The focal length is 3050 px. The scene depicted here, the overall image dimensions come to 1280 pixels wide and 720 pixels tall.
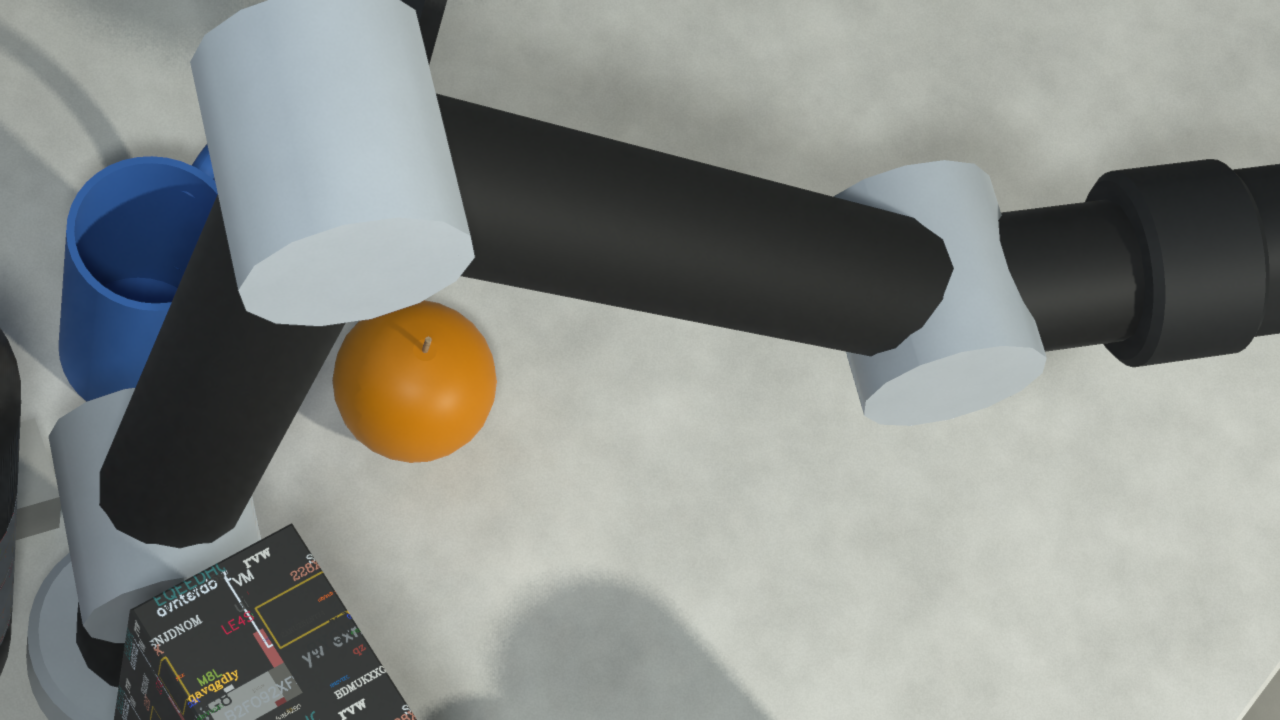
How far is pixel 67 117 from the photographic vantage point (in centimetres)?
128.1

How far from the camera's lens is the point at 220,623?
0.899 meters

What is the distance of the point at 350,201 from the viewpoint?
79.3 centimetres

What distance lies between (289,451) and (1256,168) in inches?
16.11

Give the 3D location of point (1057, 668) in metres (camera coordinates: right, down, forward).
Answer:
(0.174, 0.128, 1.268)

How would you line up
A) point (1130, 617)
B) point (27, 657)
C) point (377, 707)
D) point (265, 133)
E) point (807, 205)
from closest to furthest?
1. point (265, 133)
2. point (377, 707)
3. point (807, 205)
4. point (27, 657)
5. point (1130, 617)

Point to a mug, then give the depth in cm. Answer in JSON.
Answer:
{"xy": [132, 258], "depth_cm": 123.6}

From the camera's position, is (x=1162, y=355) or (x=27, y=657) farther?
(x=27, y=657)

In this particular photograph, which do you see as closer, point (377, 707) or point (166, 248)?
point (377, 707)

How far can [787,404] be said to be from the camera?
1.293 meters

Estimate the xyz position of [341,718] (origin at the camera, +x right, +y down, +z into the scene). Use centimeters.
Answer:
(-8.8, 10.5, 89.5)

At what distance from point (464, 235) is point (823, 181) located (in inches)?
21.45

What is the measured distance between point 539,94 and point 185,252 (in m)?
0.190

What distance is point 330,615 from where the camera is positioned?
90.7 cm

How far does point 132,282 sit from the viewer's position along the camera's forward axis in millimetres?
1252

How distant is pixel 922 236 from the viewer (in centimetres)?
101.3

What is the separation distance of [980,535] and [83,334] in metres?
0.384

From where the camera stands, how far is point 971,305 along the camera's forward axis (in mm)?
1015
